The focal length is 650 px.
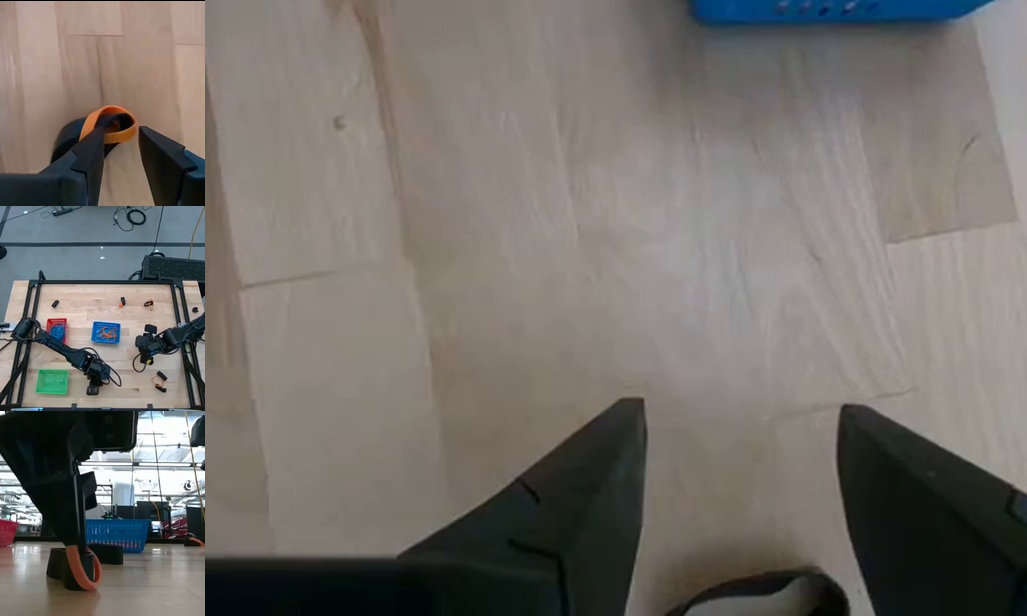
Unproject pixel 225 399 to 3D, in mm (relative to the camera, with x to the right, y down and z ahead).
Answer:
(-105, 25, 186)

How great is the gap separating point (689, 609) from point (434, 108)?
0.527 feet

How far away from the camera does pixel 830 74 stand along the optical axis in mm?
202

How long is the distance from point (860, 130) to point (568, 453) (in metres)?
0.163

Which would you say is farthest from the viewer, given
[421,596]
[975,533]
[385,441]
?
[385,441]

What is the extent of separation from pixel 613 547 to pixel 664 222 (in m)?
0.130

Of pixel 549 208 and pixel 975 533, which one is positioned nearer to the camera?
pixel 975 533

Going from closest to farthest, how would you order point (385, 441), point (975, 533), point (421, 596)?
point (421, 596) → point (975, 533) → point (385, 441)

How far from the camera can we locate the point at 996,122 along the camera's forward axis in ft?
0.664

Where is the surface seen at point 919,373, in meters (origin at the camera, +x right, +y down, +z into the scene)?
(0.095, 0.021, 0.193)

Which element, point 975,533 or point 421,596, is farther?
point 975,533

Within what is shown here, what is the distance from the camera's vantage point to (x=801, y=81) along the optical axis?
202 mm

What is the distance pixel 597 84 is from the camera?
199 millimetres

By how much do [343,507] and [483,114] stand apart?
118mm

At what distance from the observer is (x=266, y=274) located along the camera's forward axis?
0.190 meters

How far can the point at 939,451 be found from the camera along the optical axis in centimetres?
8.2

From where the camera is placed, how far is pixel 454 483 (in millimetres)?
186

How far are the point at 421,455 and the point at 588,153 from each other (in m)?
0.100

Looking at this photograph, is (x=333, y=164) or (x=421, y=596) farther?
(x=333, y=164)

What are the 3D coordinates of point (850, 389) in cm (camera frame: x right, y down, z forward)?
(7.2, 2.5, 19.2)

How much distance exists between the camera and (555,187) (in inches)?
7.69

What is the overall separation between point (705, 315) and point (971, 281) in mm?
88

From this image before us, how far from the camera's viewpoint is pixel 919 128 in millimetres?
201
